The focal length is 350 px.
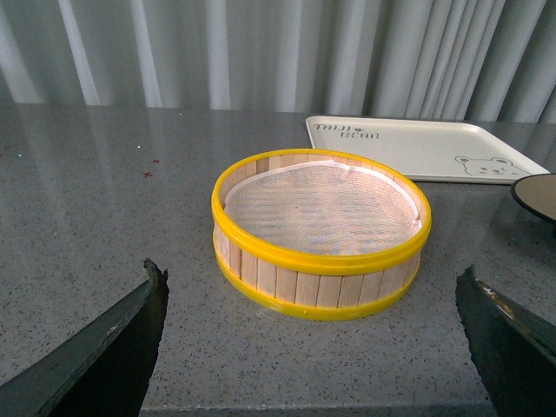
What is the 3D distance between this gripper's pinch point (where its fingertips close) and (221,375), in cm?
17.9

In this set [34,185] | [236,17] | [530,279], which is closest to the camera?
[530,279]

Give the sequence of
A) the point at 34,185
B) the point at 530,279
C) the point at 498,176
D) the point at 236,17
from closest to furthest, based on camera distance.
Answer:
1. the point at 530,279
2. the point at 34,185
3. the point at 498,176
4. the point at 236,17

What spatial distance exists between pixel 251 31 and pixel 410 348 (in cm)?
67.1

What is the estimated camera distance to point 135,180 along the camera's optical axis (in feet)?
1.61

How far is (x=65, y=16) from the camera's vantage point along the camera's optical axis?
26.19 inches

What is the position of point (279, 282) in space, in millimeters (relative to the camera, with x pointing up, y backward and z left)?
(-56, -283, -1)

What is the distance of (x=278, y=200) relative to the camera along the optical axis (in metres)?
0.40

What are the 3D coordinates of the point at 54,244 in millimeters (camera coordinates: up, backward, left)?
(-32, -362, 235)

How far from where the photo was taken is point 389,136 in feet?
2.32

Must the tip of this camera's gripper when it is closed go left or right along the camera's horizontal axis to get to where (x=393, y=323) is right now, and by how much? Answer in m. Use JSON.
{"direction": "right", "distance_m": 0.090}

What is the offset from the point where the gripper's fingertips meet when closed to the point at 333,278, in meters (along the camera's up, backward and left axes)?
(-0.028, -0.168, -0.034)

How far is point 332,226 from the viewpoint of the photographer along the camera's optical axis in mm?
367

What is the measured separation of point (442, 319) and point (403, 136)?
1.620 feet

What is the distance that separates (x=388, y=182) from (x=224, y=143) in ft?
1.10

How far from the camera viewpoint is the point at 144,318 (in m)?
0.08

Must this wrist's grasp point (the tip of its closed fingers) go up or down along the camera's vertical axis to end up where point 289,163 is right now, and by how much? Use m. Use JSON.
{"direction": "up", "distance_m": 0.085}

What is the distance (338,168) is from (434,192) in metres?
0.17

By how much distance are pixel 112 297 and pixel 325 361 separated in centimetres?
19.0

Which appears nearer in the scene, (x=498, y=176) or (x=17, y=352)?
(x=17, y=352)

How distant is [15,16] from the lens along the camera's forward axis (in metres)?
0.68

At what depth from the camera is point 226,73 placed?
0.74 m

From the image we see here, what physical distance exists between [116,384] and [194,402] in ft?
0.59

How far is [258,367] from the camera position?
0.828 ft

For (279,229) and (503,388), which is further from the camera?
(279,229)

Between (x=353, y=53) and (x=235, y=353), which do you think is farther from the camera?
(x=353, y=53)

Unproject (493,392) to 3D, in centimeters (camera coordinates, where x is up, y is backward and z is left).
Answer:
(-4.4, -8.5, -5.3)
